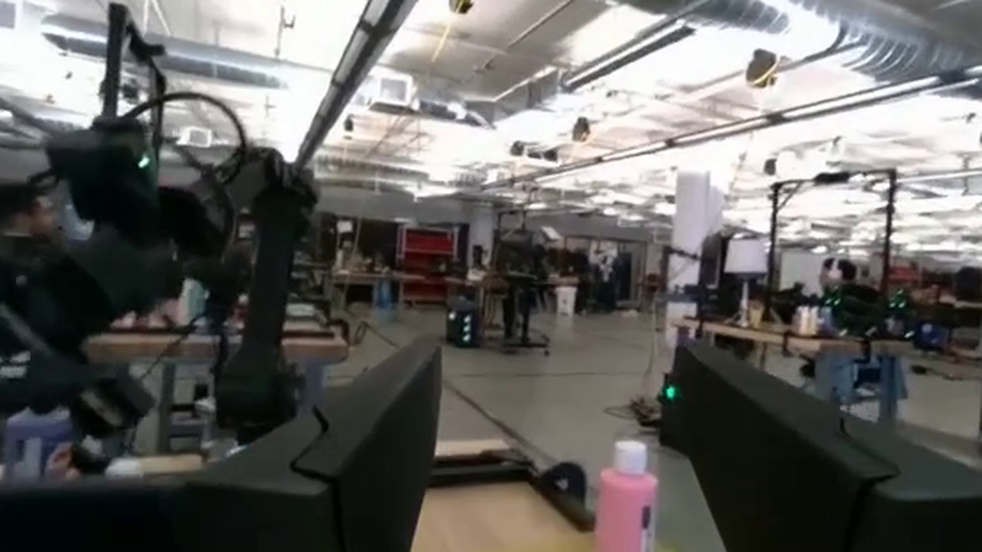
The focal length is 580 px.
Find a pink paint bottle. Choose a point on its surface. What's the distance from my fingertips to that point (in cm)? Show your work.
Where the fingertips would meet: at (567, 362), depth ≈ 10.9 cm
Pink paint bottle: at (625, 506), depth ≈ 47.2 cm
Ahead = object depth - fingertip depth = 47.2 - 10.9 = 36.3 cm
Right of the fingertips ≈ 8.4 cm
Down from the fingertips ≈ 18.1 cm
Total distance = sqrt(ahead^2 + right^2 + down^2) = sqrt(36.3^2 + 8.4^2 + 18.1^2) = 41.4 cm
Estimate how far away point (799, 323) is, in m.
3.339
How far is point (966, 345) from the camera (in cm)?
490.3
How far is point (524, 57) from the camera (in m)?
5.001
